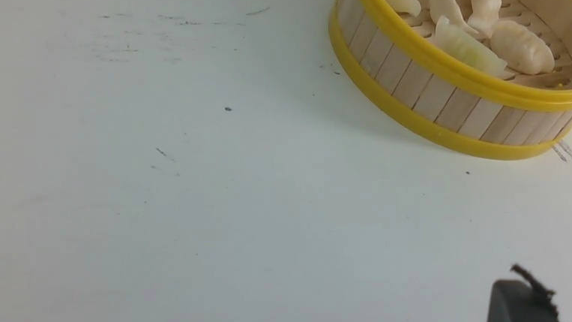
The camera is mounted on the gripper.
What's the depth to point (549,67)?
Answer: about 54 cm
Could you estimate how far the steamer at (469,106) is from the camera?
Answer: about 46 cm
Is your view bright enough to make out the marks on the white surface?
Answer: Yes, the light is bright enough to show the dark scuffs and specks on it.
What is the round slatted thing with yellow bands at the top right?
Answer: A steamer basket
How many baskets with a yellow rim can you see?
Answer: One
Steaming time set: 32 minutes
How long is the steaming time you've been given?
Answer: The steaming time is set to 32 minutes.
